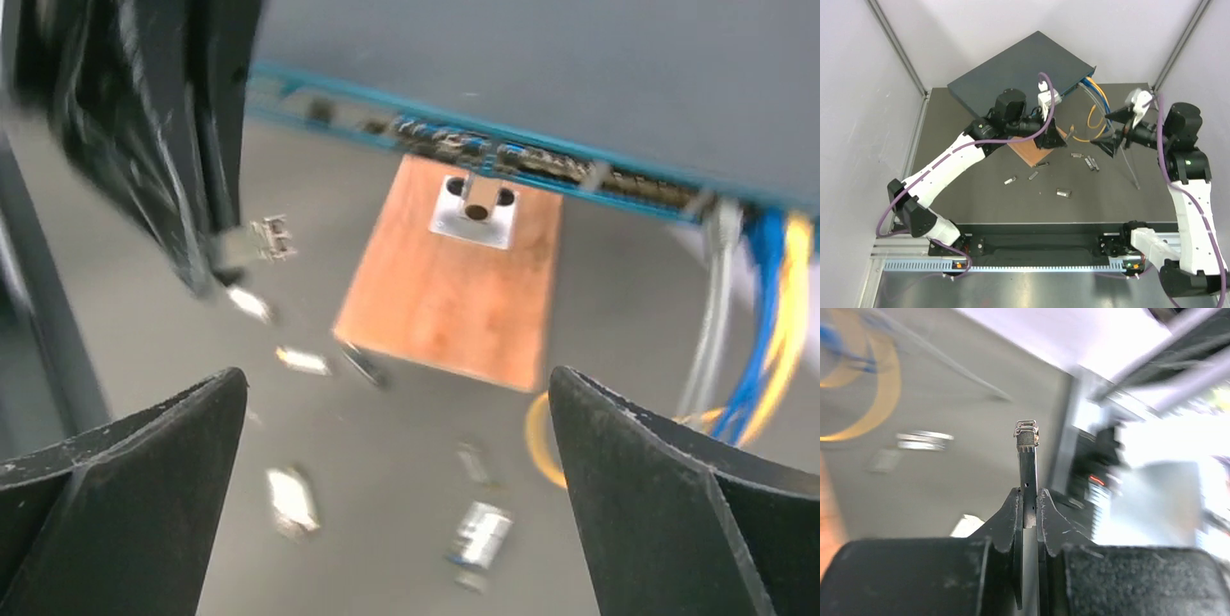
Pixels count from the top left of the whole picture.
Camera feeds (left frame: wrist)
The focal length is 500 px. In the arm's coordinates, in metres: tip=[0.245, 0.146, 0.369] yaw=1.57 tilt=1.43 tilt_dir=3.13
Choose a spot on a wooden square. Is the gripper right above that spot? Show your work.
Wooden square: at (453, 290)
Where the gripper would land: (366, 543)
Offset right in the image: about 0.090 m
Offset up in the image: about 0.267 m
Image right, in the arm's axes = (cos(yaw), sin(yaw)) = (cos(1.57), sin(1.57)) = (0.001, 1.000)
Image up, in the arm's axes = (-sin(yaw), cos(yaw)) = (-1.000, 0.001)
Move = offset right * image right + offset up * image up = 0.090 * (0.001, 1.000) + 0.267 * (-1.000, 0.001) = (-0.267, 0.090) m
Target = tip + move = (0.245, 0.146) + (-0.267, 0.090) = (-0.022, 0.236) m
Distance to move = sqrt((-0.267)^2 + 0.090^2) = 0.282 m
Lined up (within 0.02 m)? 0.282 >= 0.02, so no
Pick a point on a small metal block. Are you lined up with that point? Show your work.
Small metal block: at (474, 204)
Where the gripper would land: (366, 543)
Offset right in the image: about 0.104 m
Offset up in the image: about 0.338 m
Image right, in the arm's axes = (cos(yaw), sin(yaw)) = (cos(1.57), sin(1.57)) = (0.001, 1.000)
Image up, in the arm's axes = (-sin(yaw), cos(yaw)) = (-1.000, 0.001)
Move = offset right * image right + offset up * image up = 0.104 * (0.001, 1.000) + 0.338 * (-1.000, 0.001) = (-0.338, 0.104) m
Target = tip + move = (0.245, 0.146) + (-0.338, 0.104) = (-0.093, 0.250) m
Distance to move = sqrt((-0.338)^2 + 0.104^2) = 0.354 m
Lined up (within 0.02 m)? 0.354 >= 0.02, so no
